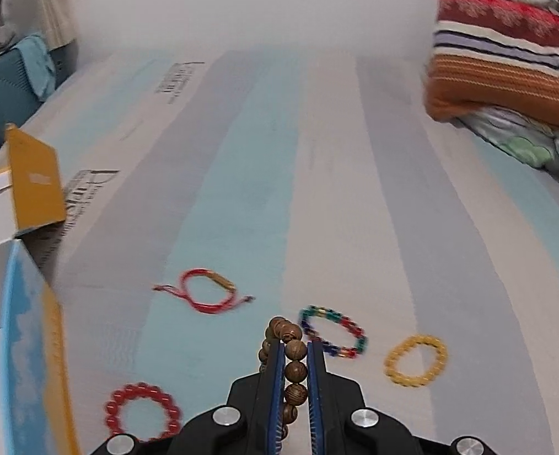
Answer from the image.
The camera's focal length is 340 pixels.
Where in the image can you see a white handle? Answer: Not in frame.
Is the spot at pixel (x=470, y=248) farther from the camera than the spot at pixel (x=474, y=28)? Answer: No.
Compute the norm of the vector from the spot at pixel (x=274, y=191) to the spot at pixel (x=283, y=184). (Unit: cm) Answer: 2.6
